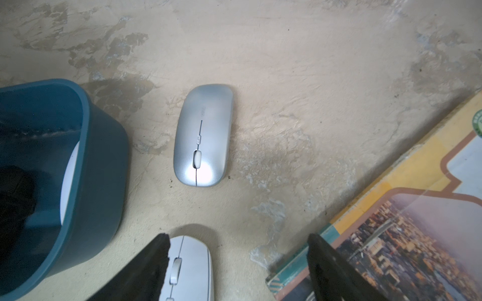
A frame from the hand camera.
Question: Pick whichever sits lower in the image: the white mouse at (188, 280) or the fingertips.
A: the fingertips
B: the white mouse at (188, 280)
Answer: B: the white mouse at (188, 280)

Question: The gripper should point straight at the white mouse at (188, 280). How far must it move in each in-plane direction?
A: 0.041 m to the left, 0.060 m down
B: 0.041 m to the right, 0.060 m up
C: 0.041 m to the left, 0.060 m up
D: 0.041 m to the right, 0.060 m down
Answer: A: 0.041 m to the left, 0.060 m down

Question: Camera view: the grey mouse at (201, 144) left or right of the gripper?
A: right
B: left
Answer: B: left

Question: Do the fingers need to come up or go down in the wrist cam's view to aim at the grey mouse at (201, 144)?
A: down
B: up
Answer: B: up

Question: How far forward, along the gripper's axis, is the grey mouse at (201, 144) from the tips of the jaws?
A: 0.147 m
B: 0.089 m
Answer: B: 0.089 m

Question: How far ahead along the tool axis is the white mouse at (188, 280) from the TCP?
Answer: 0.014 m

